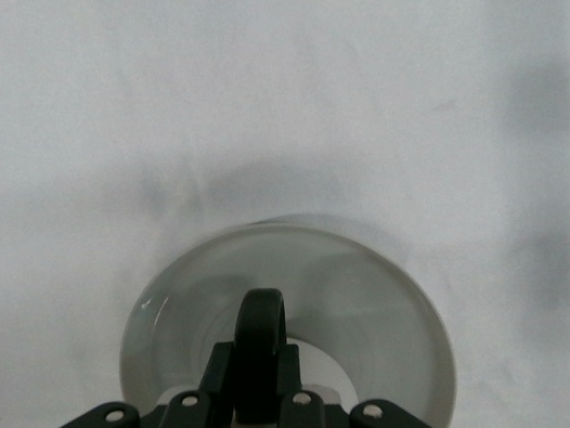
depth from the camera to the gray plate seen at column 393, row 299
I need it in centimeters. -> The depth is 21.6 centimeters.
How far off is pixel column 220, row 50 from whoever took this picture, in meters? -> 0.215 meters.
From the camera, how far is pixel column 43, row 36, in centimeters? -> It's about 22.1 centimeters away.
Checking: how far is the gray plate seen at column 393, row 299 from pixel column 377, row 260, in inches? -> Somewhere around 0.9 inches.
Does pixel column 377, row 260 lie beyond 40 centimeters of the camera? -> No.
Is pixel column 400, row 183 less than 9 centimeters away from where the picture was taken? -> No.
